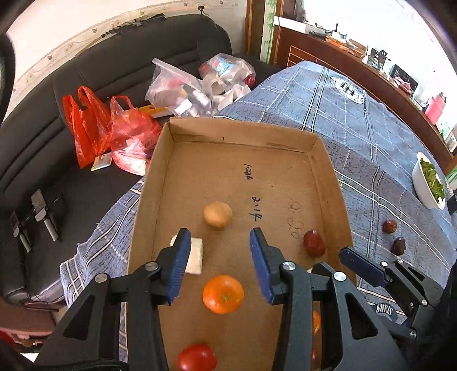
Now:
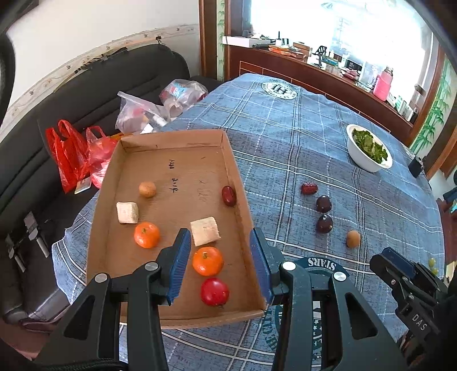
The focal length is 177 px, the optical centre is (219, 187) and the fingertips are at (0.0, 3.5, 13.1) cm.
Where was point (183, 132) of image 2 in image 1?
[263, 125]
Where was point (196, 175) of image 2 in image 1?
[283, 195]
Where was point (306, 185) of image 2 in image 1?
[389, 222]
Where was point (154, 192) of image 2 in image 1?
[228, 221]
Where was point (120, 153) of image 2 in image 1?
[167, 143]
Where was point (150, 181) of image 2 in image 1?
[222, 201]
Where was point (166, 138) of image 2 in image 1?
[238, 129]
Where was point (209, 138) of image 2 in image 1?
[297, 141]
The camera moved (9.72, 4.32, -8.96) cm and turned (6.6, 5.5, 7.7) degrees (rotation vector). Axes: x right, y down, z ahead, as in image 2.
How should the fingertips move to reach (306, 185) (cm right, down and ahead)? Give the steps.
In image 1: (389, 222)
Lens distortion: too large to triangulate
Depth: about 27.0 cm
Right of the camera: about 14.6 cm
Down from the camera: about -0.3 cm
From the fingertips = (right, down, depth) - fingertips = (14.6, -0.3, 27.0) - (0.0, 3.5, 13.1) = (14.6, -3.8, 13.9) cm
Would closing now pinch that exact spot? no
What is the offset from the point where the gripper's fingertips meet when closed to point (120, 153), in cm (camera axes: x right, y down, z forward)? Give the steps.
In image 1: (167, 143)
Lens distortion: too large to triangulate
Depth: about 29.0 cm
Right of the camera: about -18.5 cm
Down from the camera: about -6.3 cm
From the fingertips = (right, down, depth) - fingertips = (-18.5, -6.3, 29.0) - (0.0, 3.5, 13.1) = (-18.5, -9.8, 15.9) cm
Would closing now pinch that exact spot? no
